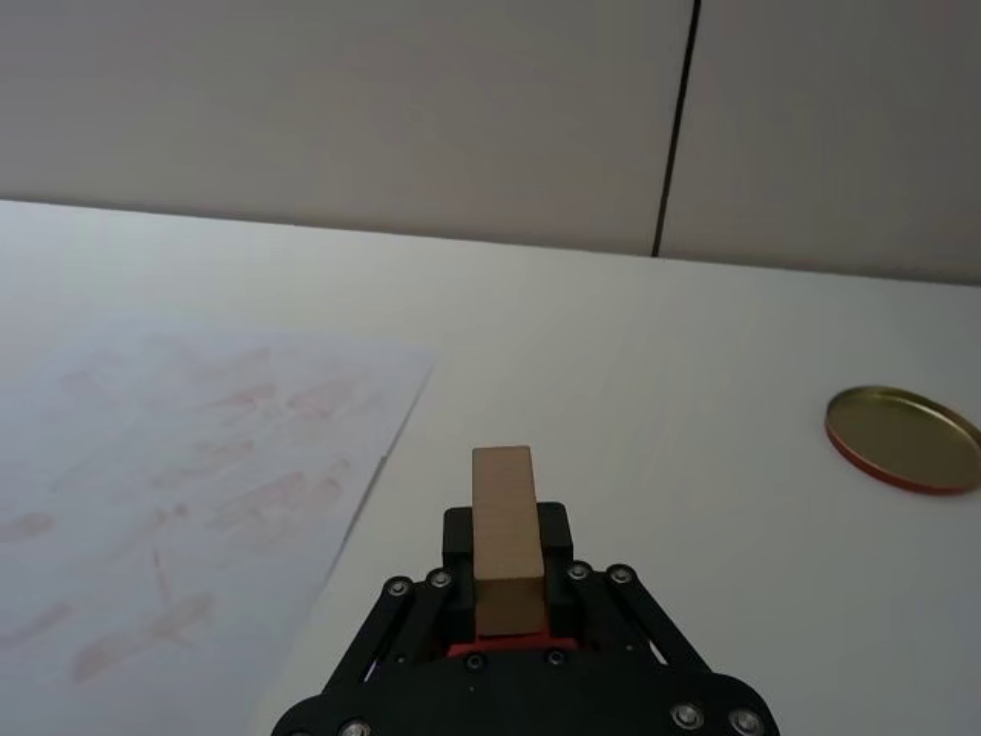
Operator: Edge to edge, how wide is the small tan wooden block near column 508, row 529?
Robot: about 1.8 centimeters
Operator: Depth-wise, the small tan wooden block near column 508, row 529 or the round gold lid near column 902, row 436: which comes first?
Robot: the small tan wooden block
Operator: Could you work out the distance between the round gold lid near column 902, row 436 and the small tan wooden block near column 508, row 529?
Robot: about 21.2 centimeters
